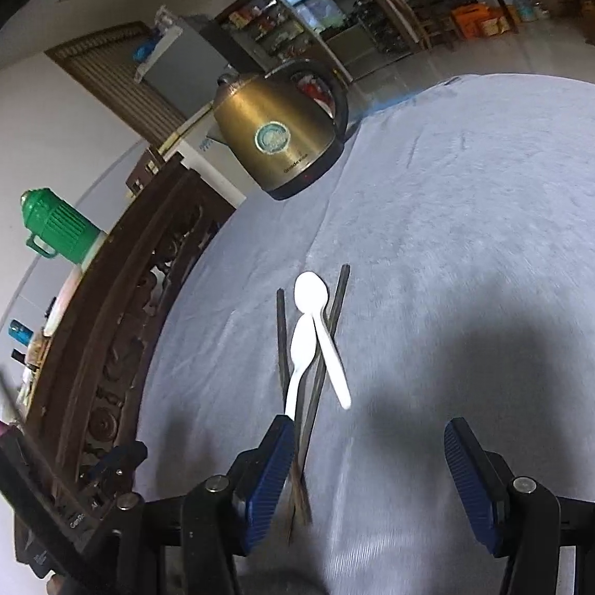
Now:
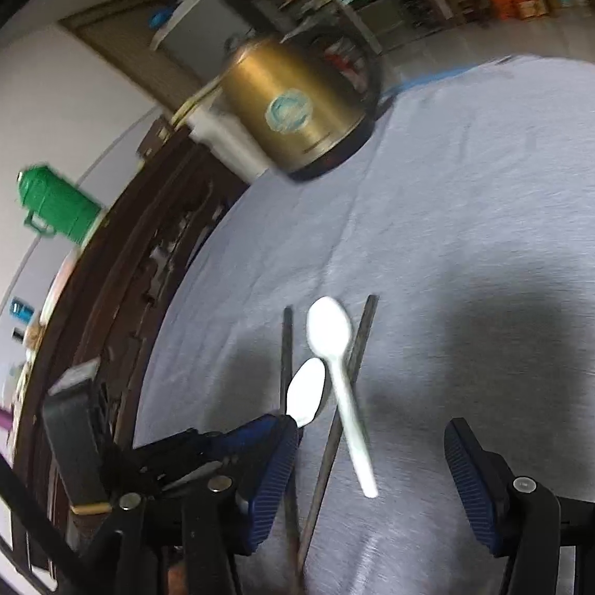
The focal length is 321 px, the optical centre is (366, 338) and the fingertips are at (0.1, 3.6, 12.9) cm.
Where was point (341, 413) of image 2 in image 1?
[324, 354]
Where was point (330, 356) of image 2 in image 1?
[312, 312]
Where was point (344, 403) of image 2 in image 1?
[326, 347]
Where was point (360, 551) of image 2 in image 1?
[341, 458]
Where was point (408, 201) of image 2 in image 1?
[369, 199]
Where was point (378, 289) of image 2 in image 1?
[349, 262]
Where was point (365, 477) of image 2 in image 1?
[343, 395]
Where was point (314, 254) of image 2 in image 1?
[297, 248]
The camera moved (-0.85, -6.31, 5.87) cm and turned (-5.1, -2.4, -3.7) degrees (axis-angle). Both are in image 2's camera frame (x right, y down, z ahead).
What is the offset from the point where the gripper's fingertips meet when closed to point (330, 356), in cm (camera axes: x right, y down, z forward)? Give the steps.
In image 1: (312, 312)
Lens distortion: small
Corrected for the turn = (312, 312) rotated by (5.1, 2.4, 3.7) degrees = (328, 280)
Disparity in y = 280 - 356 = -76 px
Pixels from centre = 280 - 338 = -58 px
Depth = (focal length * move down - pixels from centre * move ahead) / disparity = (321 * (-6.31) - (-58) * 5.87) / (-76) = (-2025.51 - (-340.46)) / (-76) = -1685.05 / (-76) = 22.2 cm
Right of the camera = (x - centre x) * depth / focal length = (330 - 366) * 22.2 / 321 = -2.5 cm
Down from the camera = (y - centre y) * depth / focal length = (356 - 338) * 22.2 / 321 = 1.2 cm
Offset = (right, down, depth) - fingertips = (-2.5, 1.2, 22.2) - (0.1, 3.6, 12.9) = (-2.6, -2.4, 9.3) cm
Would closing now pinch that exact spot? no
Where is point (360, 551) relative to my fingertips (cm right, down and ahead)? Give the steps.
In image 1: (341, 458)
Lens distortion: too large to triangulate
Estimated depth ≈ 15.5 cm
Right of the camera ≈ -0.4 cm
Down from the camera ≈ 12.2 cm
Offset = (right, down, depth) - fingertips = (-0.4, 12.2, 15.5) - (0.1, 3.6, 12.9) = (-0.5, 8.6, 2.6) cm
Would closing now pinch that exact spot? no
